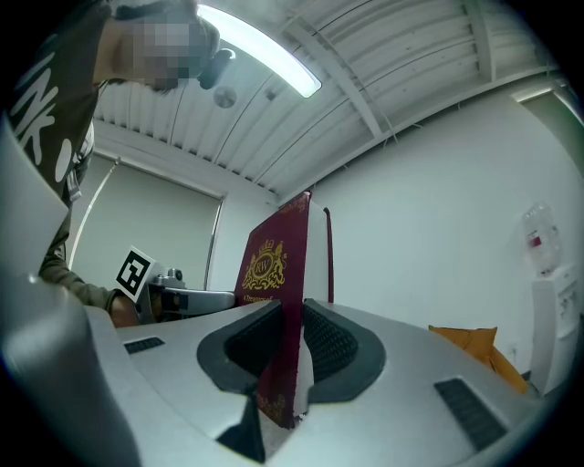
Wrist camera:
Q: How far into the scene is pixel (332, 129), counting from the camera?
A: 1.39 m.
Q: How far into the scene is pixel (201, 236), counting from the camera?
A: 1.62 m.
Q: How far into the scene is pixel (398, 207), counting from the camera?
A: 1.16 m.
Q: How far into the scene is pixel (239, 217), counting from the camera?
A: 1.87 m.
